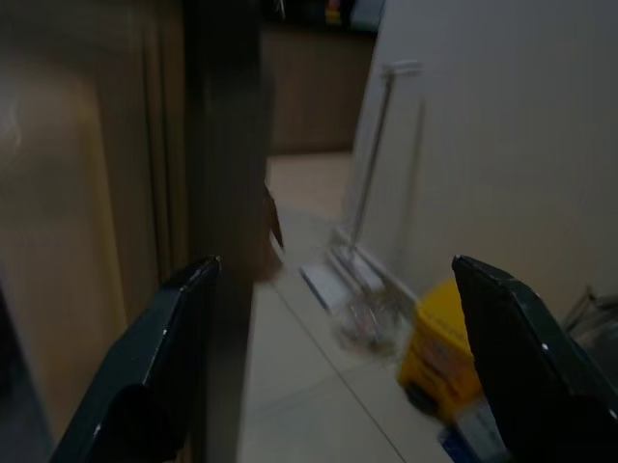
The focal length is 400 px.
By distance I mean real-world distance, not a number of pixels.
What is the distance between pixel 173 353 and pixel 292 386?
0.94m

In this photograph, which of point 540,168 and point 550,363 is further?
point 540,168

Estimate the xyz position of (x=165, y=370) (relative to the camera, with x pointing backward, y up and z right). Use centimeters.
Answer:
(-7.2, -2.6, -2.7)

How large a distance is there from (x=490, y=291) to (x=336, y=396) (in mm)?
933

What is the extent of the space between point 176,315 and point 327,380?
0.97m

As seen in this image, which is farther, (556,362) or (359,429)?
(359,429)

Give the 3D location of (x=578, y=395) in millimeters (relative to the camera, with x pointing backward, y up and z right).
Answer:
(-64, -27, 44)

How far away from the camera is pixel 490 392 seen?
0.09 metres

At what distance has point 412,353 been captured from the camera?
918mm

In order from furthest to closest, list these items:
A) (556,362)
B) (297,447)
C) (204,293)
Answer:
(297,447)
(204,293)
(556,362)

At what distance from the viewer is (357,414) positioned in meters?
0.91

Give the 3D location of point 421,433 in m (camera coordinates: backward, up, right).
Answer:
(-0.893, -0.465, 0.250)

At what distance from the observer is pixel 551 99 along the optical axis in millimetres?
824

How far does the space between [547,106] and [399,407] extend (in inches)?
29.73

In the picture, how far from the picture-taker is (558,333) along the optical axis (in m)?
0.07

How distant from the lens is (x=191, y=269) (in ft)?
0.32

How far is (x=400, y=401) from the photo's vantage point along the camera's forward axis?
949 mm

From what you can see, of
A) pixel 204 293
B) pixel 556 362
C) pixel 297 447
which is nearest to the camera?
pixel 556 362

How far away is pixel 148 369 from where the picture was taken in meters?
0.07

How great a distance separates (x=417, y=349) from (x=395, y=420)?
0.572ft

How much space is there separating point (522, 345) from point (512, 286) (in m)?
0.01

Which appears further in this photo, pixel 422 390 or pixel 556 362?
pixel 422 390

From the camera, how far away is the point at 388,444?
2.830ft
